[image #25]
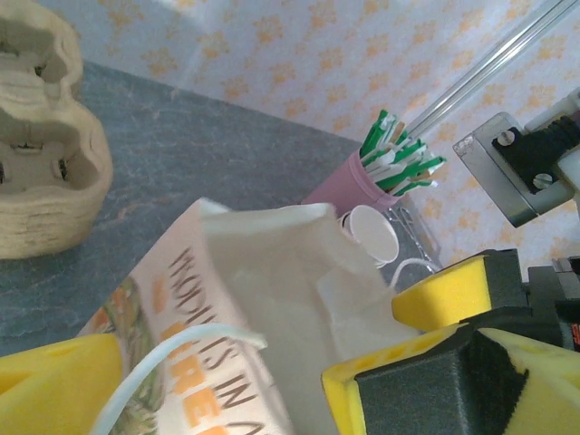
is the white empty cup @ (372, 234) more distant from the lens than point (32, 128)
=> yes
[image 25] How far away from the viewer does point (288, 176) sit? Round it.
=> about 27 in
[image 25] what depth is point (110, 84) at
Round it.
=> about 22 in
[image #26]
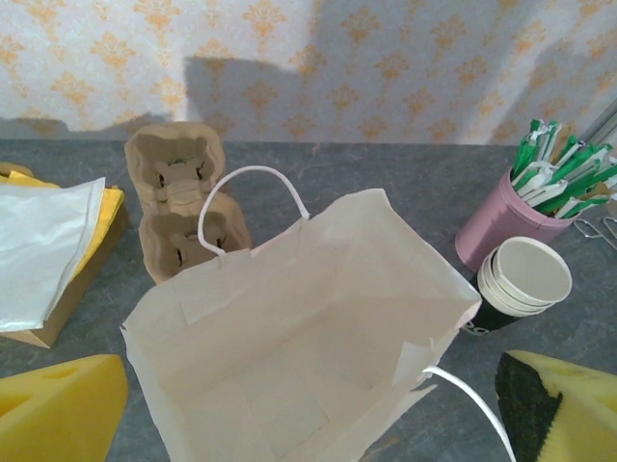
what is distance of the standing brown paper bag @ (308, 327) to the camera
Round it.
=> about 19 in
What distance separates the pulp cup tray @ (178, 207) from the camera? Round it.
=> about 16 in
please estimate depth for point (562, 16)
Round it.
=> about 23 in
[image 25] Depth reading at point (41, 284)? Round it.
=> about 14 in
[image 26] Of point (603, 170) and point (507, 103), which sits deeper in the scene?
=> point (507, 103)
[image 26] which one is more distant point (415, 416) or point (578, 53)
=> point (578, 53)
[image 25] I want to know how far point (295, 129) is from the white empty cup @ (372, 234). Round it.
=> about 15 in
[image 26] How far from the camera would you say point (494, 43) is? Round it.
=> about 24 in
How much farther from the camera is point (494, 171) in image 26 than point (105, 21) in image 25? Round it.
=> 9 in
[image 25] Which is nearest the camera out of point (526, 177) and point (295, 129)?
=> point (526, 177)
